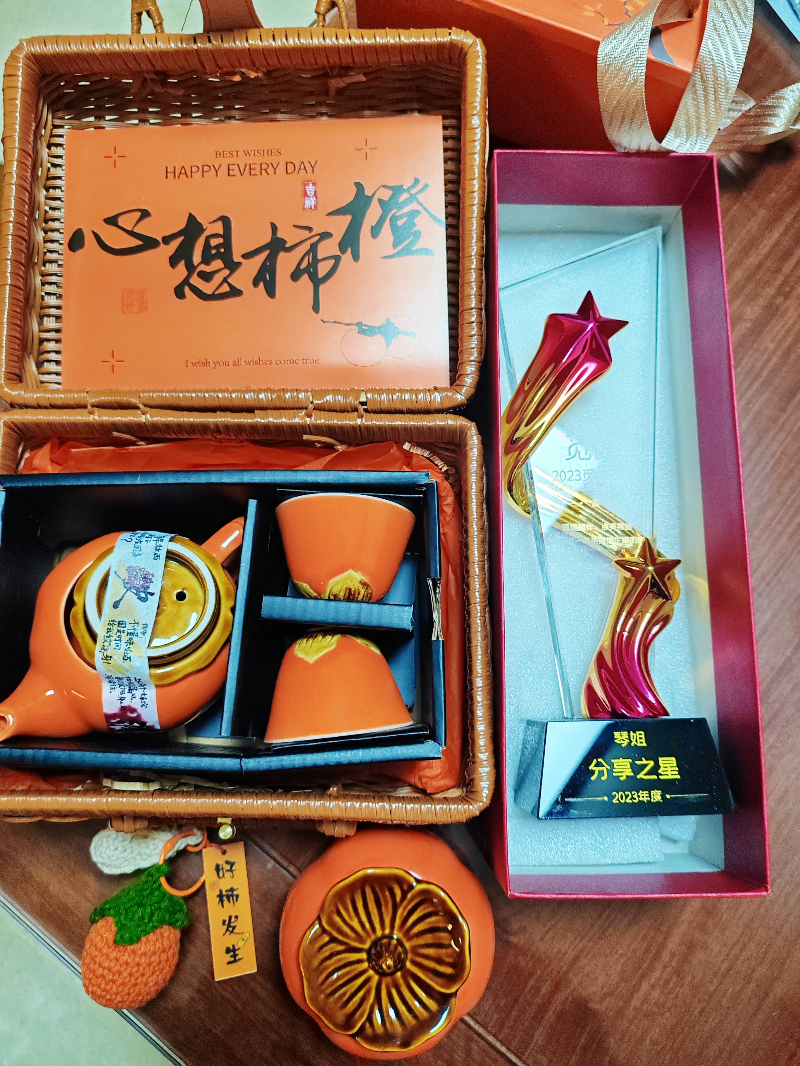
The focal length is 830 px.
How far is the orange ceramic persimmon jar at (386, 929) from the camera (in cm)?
39.3
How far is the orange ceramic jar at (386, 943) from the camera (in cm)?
39.3
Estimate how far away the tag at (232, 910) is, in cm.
42.7
